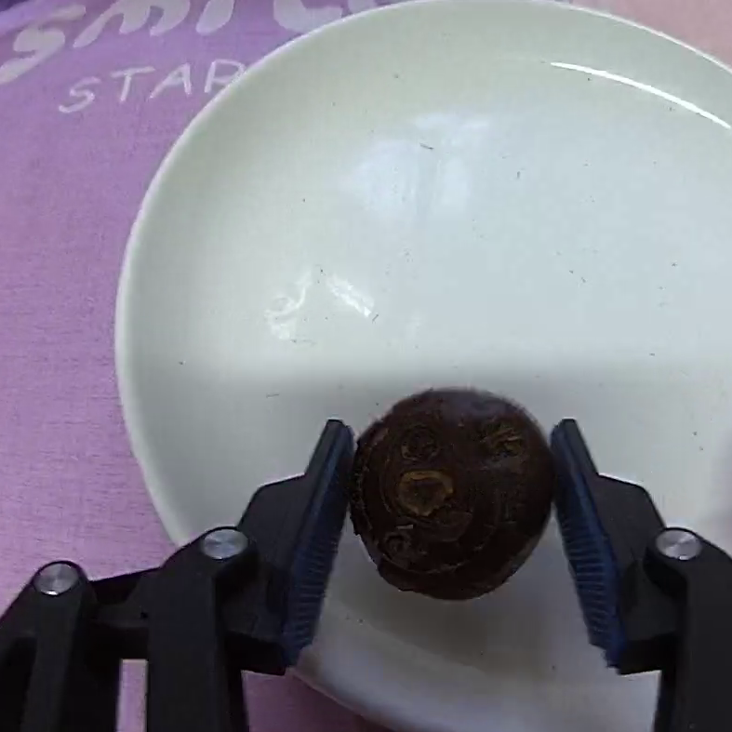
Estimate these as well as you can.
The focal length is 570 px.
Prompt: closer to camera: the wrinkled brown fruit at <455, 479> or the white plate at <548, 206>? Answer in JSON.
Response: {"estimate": "wrinkled brown fruit"}

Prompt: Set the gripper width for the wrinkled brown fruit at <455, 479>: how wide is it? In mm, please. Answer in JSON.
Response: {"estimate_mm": 38}

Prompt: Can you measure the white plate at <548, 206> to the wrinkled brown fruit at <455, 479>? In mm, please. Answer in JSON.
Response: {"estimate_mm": 118}

